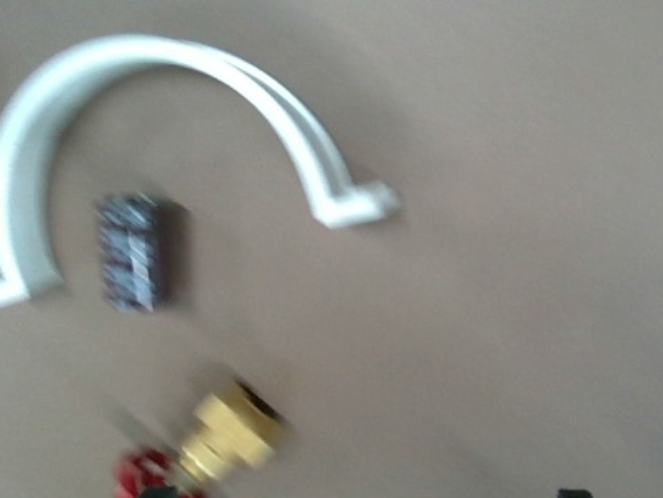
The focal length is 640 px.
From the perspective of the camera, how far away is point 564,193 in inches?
9.97

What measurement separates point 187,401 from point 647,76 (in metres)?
0.258

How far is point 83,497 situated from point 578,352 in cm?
27.9

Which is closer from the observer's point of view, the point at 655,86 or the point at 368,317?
the point at 655,86

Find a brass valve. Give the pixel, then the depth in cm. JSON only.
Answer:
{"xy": [213, 449], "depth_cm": 29.9}

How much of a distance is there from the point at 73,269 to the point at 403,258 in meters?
0.164

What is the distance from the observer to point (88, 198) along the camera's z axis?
0.315 meters

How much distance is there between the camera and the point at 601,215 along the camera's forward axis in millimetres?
251

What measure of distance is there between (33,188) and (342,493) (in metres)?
0.208

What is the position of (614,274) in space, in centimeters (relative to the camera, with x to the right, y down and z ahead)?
(11.8, 1.1, 25.5)

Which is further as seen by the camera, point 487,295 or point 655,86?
point 487,295

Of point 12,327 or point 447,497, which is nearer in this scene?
point 447,497

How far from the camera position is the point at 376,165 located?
27.2cm

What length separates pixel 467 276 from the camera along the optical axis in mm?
273

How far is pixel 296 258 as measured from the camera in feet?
0.962

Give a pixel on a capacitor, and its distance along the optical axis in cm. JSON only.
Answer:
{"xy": [136, 251], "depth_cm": 28.3}

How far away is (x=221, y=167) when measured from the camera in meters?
0.292

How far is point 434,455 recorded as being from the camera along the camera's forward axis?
29.9cm

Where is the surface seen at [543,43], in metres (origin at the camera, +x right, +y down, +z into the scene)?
(0.082, -0.079, 0.242)
